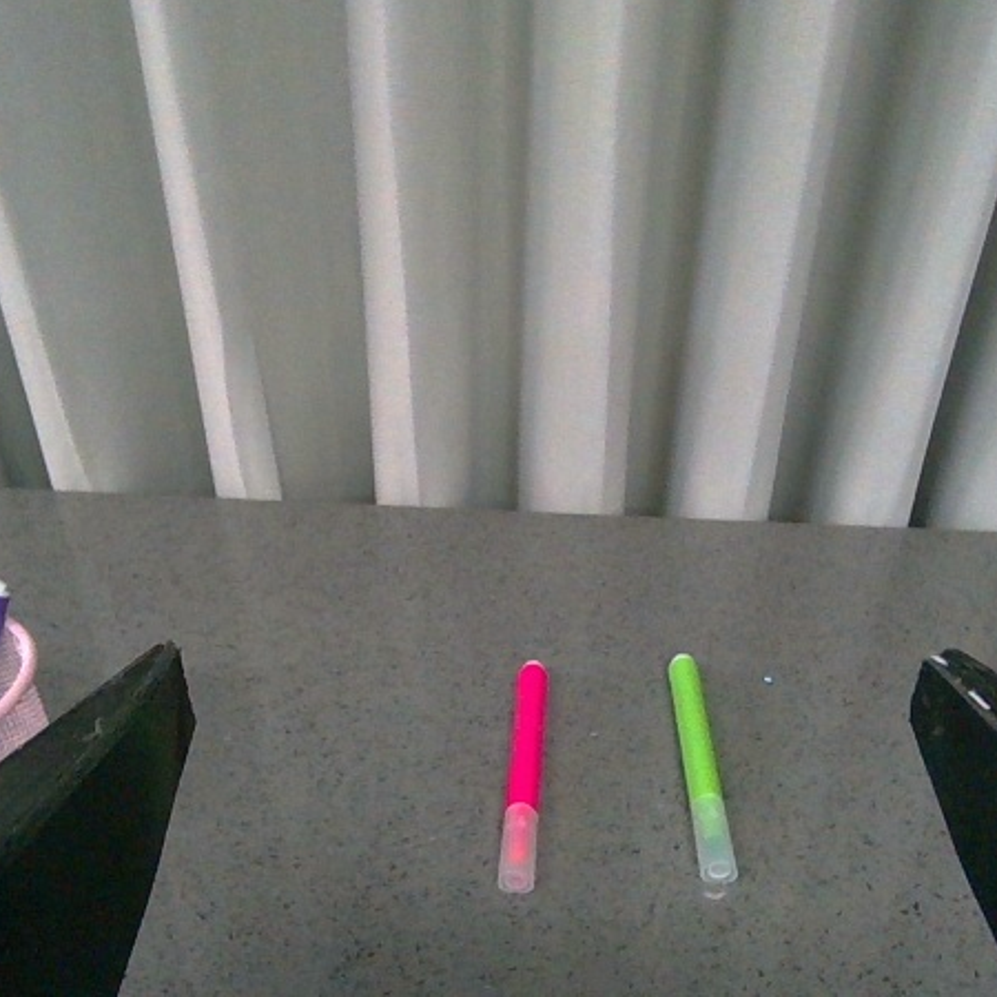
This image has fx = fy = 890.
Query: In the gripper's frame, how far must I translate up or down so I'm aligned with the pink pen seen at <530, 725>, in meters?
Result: Down by 0.260 m.
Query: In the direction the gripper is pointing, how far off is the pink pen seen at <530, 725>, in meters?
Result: 0.244 m.
